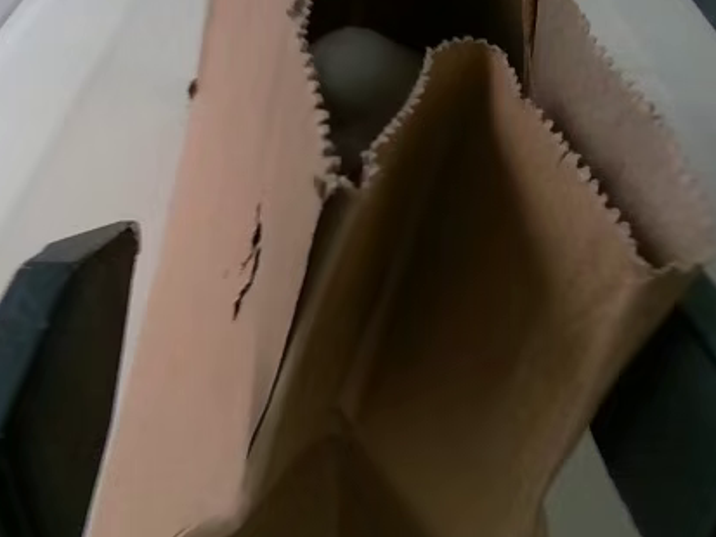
depth from camera for point <132, 194>
I need it in centimeters. Number only.
Answer: 23.8
Point <42, 9> is how far from the camera, in centimeters? Number only.
Answer: 31.4
How far into the scene is point <80, 184>, counting from the camera, in centimeters? Number only.
Answer: 23.9
Quick one: point <47, 47> nearer the lens than point <659, 172>? Answer yes or no.
Answer: no
Range to point <101, 232>, in centimeters? Number only.
Answer: 8.6
Need depth of point <593, 234> from the camera. I need it in centimeters. Number only.
Answer: 6.5
Taking depth into account, what's the distance between point <42, 9> and point <659, 172>, in centimeters? Number only.
Answer: 32.9
